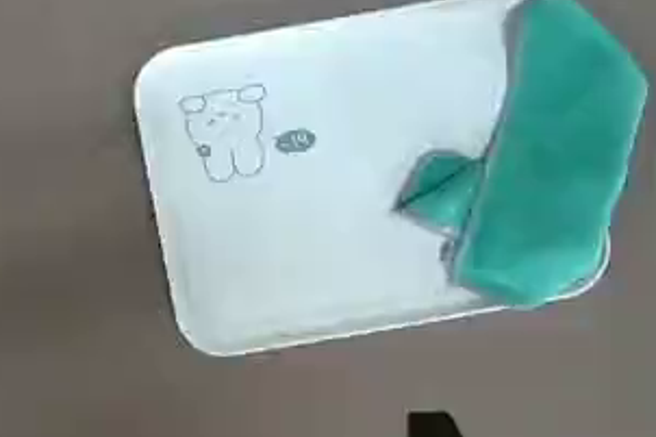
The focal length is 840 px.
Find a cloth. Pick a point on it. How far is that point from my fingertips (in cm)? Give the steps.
Where the fingertips would meet: pixel (167, 420), depth ≈ 15.6 cm
Cloth: pixel (548, 146), depth ≈ 56.0 cm
Forward = object depth − fingertip depth = 56.0 − 15.6 = 40.4 cm
Right of the fingertips ≈ 23.2 cm
Down from the fingertips ≈ -4.1 cm
Straight-line distance = √(forward² + right² + down²) = √(40.4² + 23.2² + (-4.1)²) = 46.8 cm
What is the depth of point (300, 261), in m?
0.596
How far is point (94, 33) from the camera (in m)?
0.576
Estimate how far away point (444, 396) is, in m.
0.609
